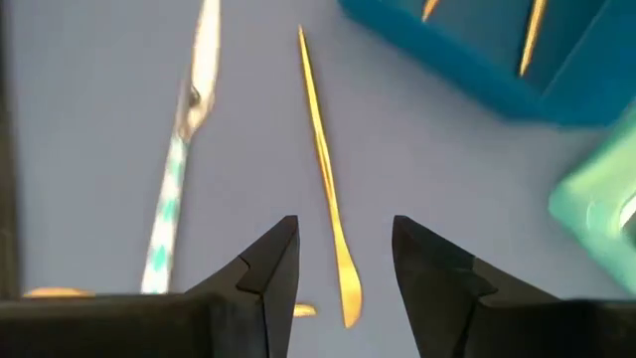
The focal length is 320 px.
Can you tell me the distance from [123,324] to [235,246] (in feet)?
0.729

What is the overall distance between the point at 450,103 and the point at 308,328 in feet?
0.679

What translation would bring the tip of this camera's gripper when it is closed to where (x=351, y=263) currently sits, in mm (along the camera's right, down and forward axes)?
(18, 49, 142)

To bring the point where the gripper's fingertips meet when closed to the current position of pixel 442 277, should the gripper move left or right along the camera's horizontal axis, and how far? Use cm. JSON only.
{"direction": "right", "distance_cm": 1.9}

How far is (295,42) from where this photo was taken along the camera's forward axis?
24.2 centimetres

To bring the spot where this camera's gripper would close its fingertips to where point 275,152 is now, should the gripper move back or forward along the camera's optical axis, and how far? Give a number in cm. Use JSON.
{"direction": "forward", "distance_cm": 13.8}

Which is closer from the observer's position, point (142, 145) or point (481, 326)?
point (481, 326)

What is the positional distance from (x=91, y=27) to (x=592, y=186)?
0.388 m

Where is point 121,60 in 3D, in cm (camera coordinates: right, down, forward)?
(-14.8, -8.9, 24.4)

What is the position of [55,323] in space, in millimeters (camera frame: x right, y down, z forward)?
(-29, 16, 35)

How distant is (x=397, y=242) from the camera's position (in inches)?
4.02

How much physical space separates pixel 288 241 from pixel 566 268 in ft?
0.900

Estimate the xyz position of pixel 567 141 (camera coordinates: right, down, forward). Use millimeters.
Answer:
(196, -27, 246)

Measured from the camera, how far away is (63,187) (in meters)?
0.250

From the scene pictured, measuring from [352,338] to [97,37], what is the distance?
1.005 ft

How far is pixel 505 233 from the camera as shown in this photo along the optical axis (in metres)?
0.251

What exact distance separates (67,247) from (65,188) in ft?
0.153

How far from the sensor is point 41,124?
247 mm

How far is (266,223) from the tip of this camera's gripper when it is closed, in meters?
0.150

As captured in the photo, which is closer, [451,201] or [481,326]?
[481,326]

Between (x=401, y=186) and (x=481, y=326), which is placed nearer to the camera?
(x=481, y=326)

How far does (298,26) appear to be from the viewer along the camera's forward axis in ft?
0.792

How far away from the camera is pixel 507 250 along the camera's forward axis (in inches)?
9.89

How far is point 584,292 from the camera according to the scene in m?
0.253

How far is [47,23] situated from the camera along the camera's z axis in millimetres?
243
